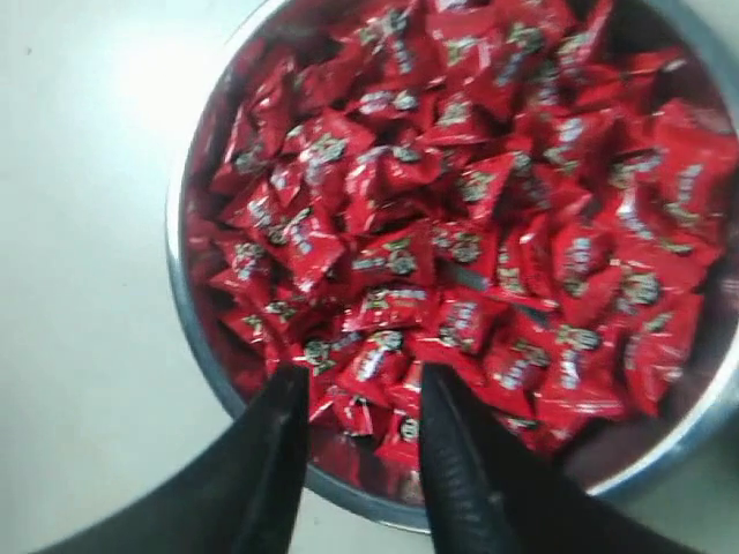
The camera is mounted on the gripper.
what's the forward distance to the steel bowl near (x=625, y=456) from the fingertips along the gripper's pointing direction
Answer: 52 mm
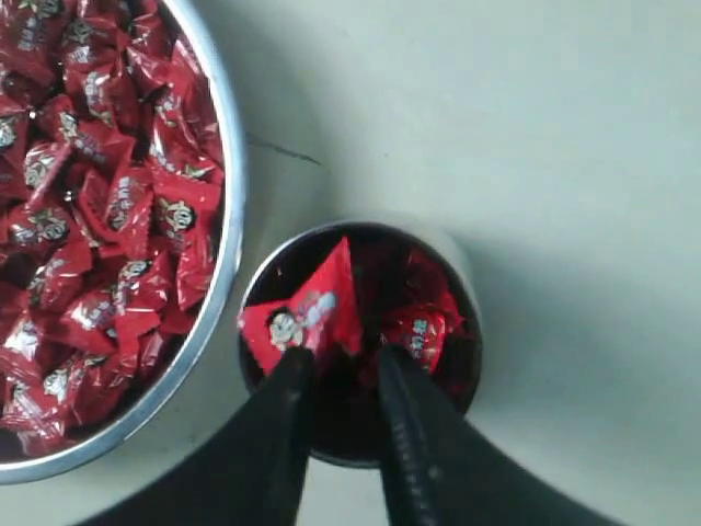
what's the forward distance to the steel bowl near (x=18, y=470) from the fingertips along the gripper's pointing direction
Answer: 66 mm
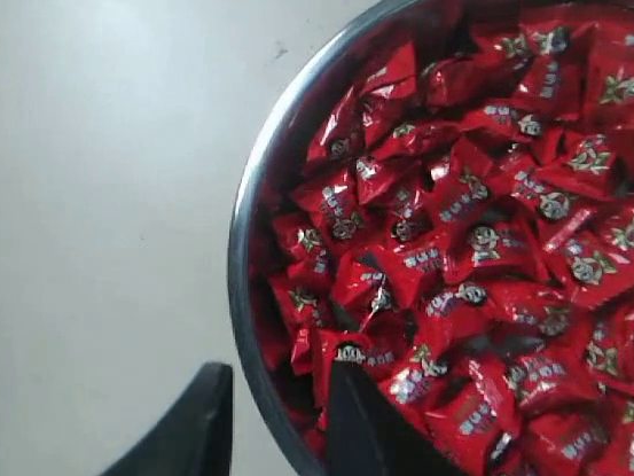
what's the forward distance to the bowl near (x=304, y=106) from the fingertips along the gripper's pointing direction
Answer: 137 mm
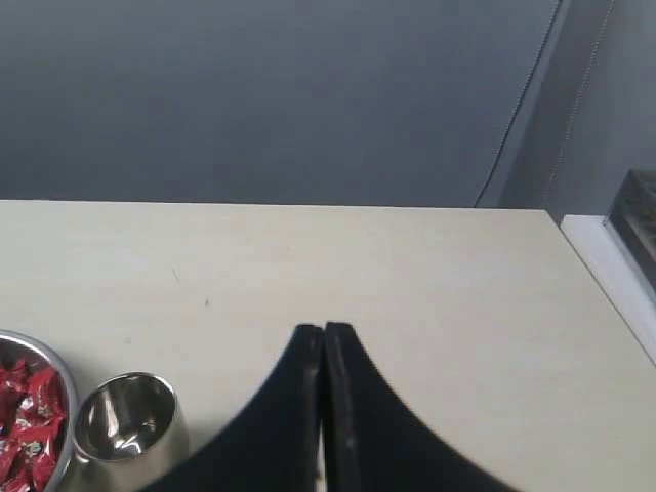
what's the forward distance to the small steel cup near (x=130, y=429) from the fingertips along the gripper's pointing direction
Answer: 200 mm
